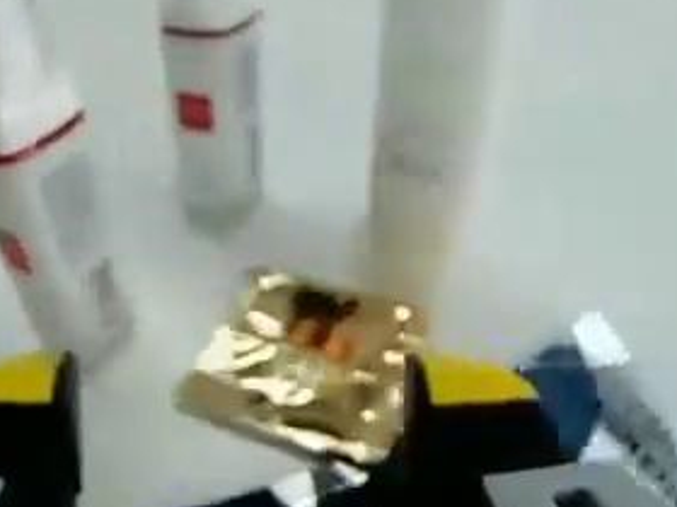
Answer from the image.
Q: Need the closer of the point at <651, 126> and the point at <257, 312> to the camera.
A: The point at <257, 312>.
Q: Need the closer of the point at <240, 27> and the point at <42, 230> to the camera.
A: The point at <42, 230>.
Q: Need the closer of the point at <670, 271> and the point at <242, 476> to the camera.
A: The point at <242, 476>.
Q: depth from camera for the point at <288, 254>
A: 19.5 centimeters.
Q: Quick check: how far is the point at <670, 271> from the point at <242, 476>?
A: 18.3 centimeters.
